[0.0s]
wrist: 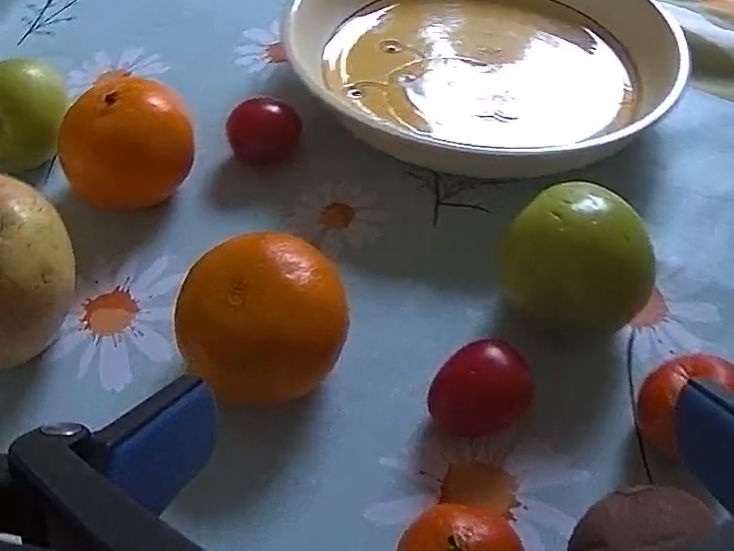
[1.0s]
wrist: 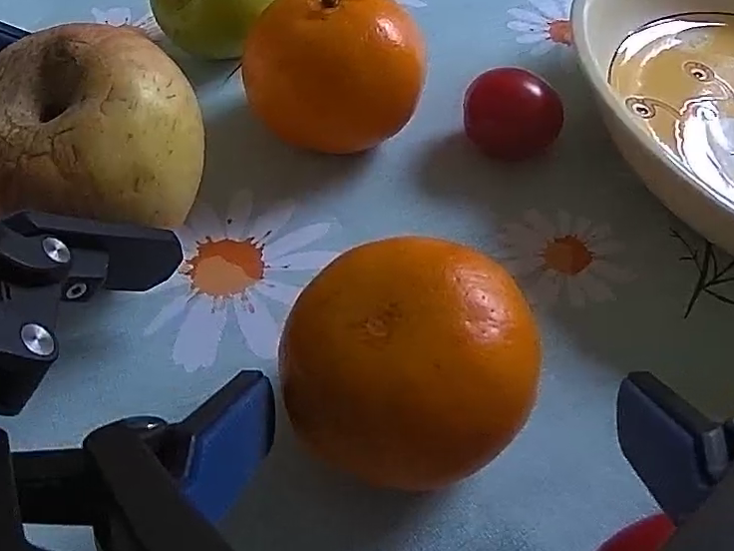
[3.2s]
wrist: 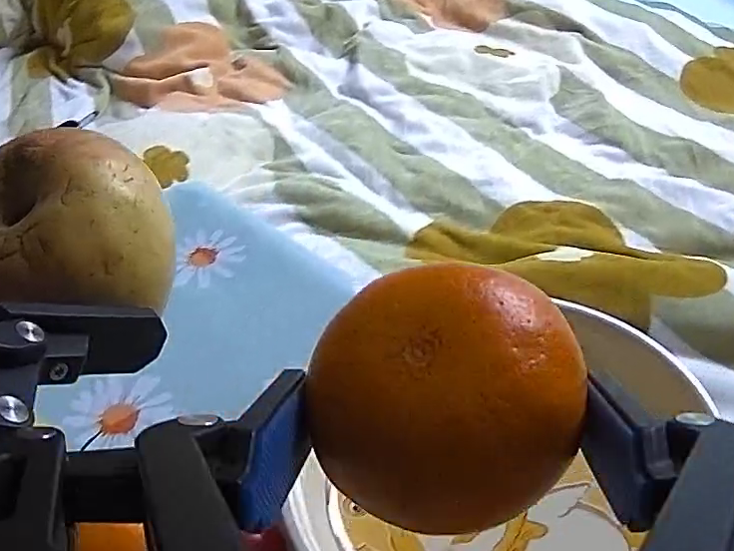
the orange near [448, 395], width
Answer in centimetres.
That'd be about 4.9 cm.
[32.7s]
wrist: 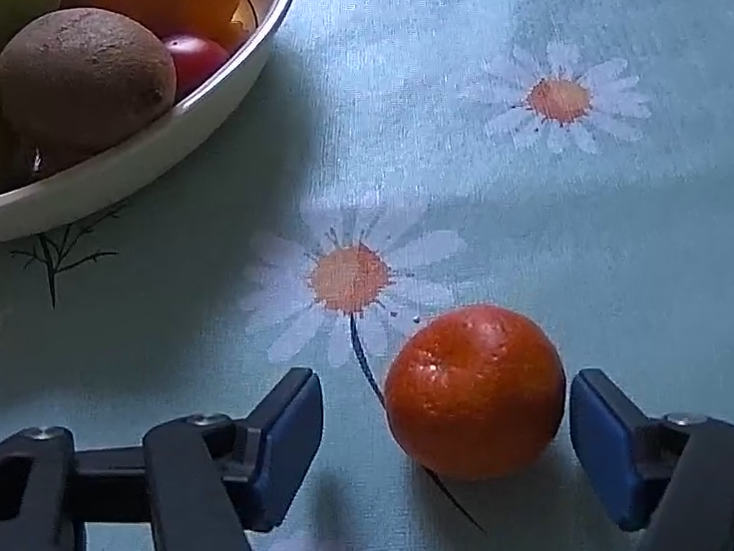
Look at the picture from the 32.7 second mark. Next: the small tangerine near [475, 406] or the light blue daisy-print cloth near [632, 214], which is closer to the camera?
It looks like the small tangerine is nearer.
